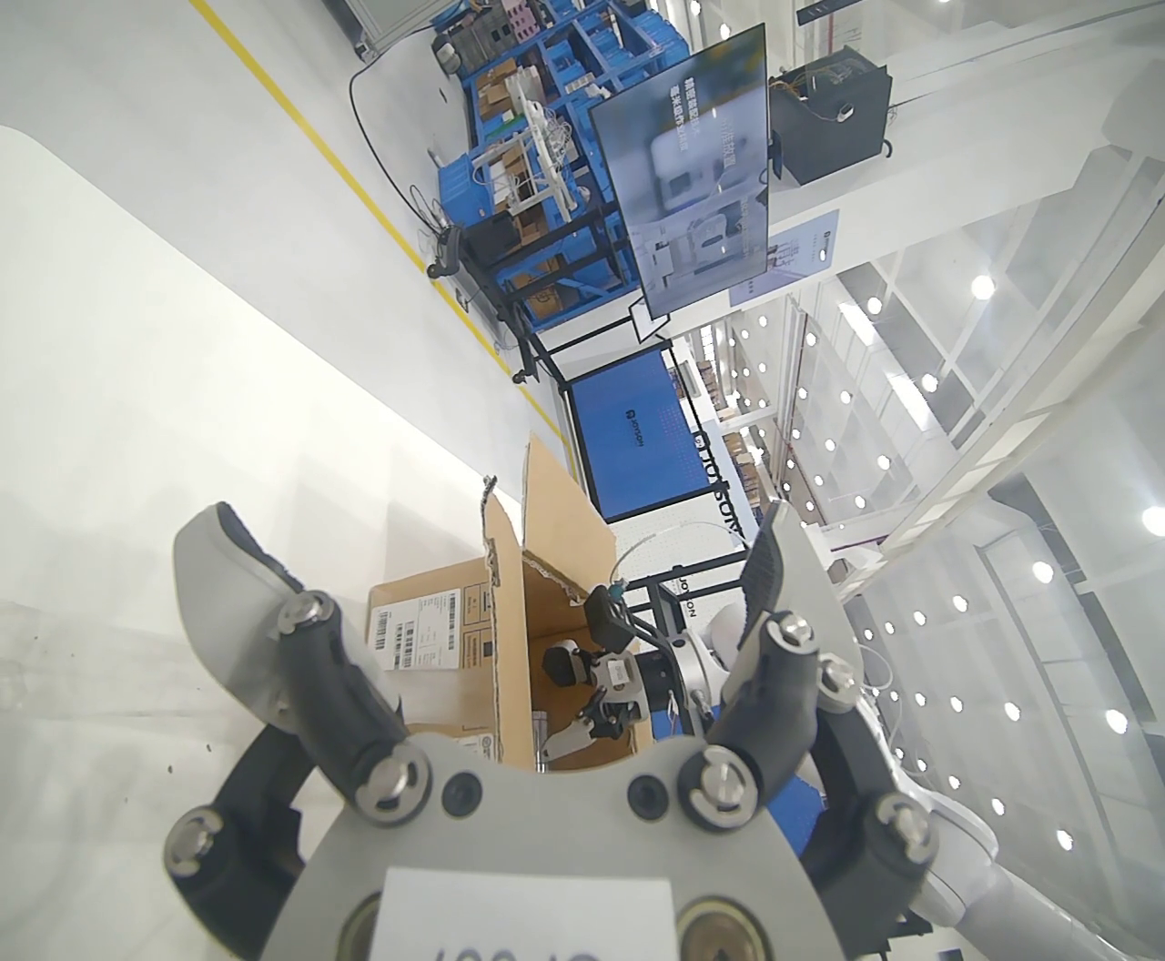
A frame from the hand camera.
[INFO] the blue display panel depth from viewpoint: 379 centimetres
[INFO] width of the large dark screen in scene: 81 centimetres
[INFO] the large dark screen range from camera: 219 centimetres
